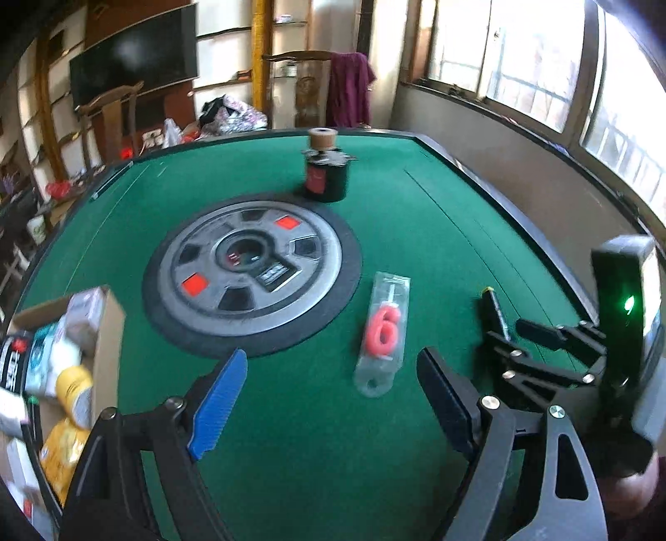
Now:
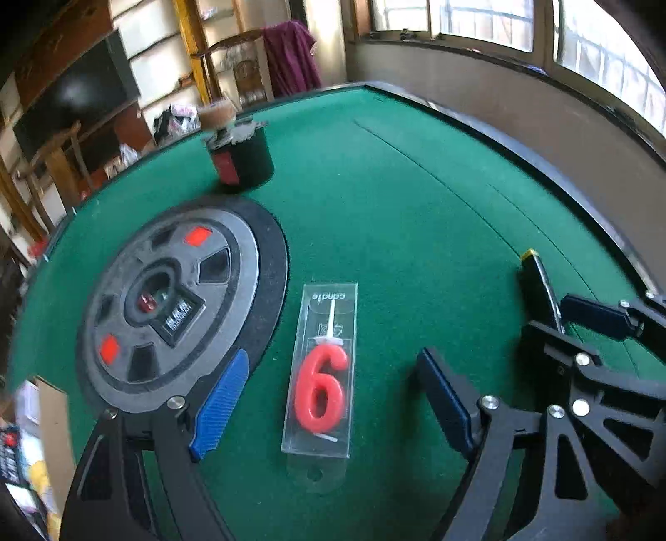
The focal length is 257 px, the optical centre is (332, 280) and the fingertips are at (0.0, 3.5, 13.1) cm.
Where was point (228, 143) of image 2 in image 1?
[326, 163]
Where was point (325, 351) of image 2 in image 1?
[388, 310]
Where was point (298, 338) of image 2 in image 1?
[373, 300]
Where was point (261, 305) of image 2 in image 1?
[343, 279]
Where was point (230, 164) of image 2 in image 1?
[322, 179]
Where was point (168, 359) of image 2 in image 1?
[264, 299]
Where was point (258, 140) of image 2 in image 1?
[345, 167]
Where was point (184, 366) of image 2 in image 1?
[279, 306]
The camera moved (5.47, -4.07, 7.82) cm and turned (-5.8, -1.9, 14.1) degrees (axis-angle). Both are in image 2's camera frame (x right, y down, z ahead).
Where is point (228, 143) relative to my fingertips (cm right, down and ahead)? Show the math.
In image 1: (326, 163)
Lens distortion: too large to triangulate
Depth ≈ 18.4 cm
Right of the camera ≈ -8.9 cm
Down from the camera ≈ -11.7 cm
Offset = (right, down, depth) − fingertips = (-8.9, -11.7, 18.4) − (0.0, 3.5, 13.1) = (-8.9, -15.2, 5.3) cm
Between the fingers? no
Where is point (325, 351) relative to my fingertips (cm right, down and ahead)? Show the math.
In image 1: (388, 310)
Lens distortion: small
Corrected for the turn = (388, 310) rotated by (5.8, 1.9, -14.1) degrees = (399, 269)
Shift in y = 269 − 351 = -82 px
Pixels from centre = 269 − 280 = -11 px
Depth = (focal length × move down − pixels from centre × move ahead) ÷ shift = (257 × (-4.07) − (-11) × 7.82) ÷ (-82) = (-1045.99 − (-86.02)) ÷ (-82) = -959.97 ÷ (-82) = 11.7 cm
Right of the camera = (x − centre x) × depth ÷ focal length = (325 − 332) × 11.7 ÷ 257 = -0.3 cm
Down from the camera = (y − centre y) × depth ÷ focal length = (351 − 280) × 11.7 ÷ 257 = 3.2 cm
Offset = (right, down, depth) − fingertips = (-0.3, 3.2, 11.7) − (0.0, 3.5, 13.1) = (-0.3, -0.3, -1.4) cm
Between the fingers? yes
